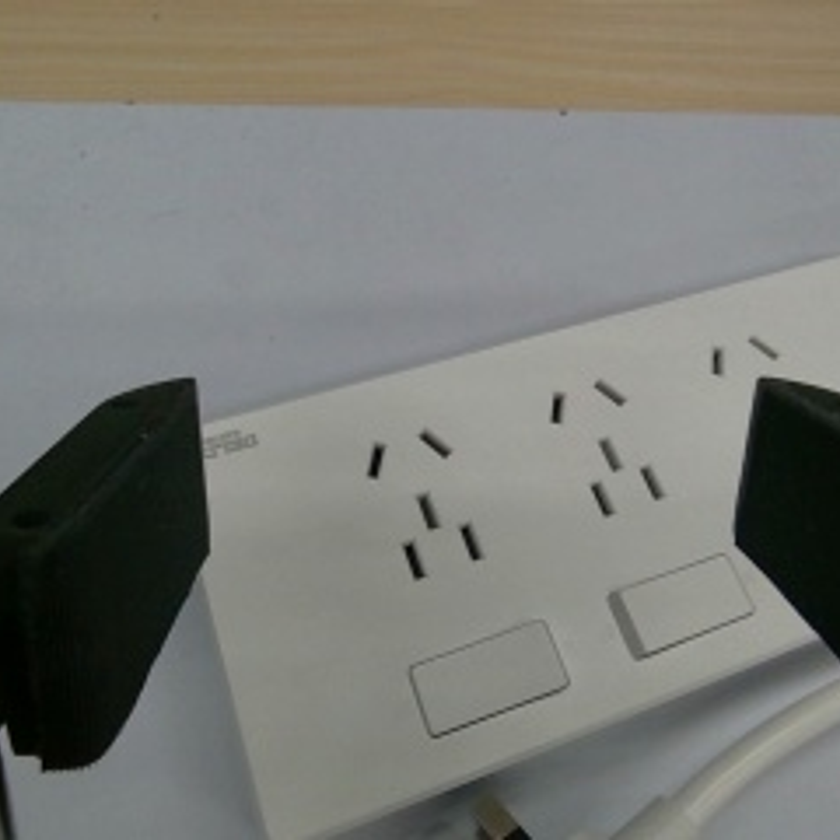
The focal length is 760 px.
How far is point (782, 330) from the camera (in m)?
0.19
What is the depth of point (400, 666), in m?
0.15
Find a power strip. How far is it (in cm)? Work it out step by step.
Position in the image: (481, 586)
Edges: (601, 323), (699, 688)
Span in pixels = sqrt((699 - 601)^2 + (688 - 323)^2) = 378 px
True span ≈ 8.5 cm
Distance = focal length * true span / span in pixels = 760 * 8.5 / 378 = 17.1 cm
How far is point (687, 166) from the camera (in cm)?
24.4
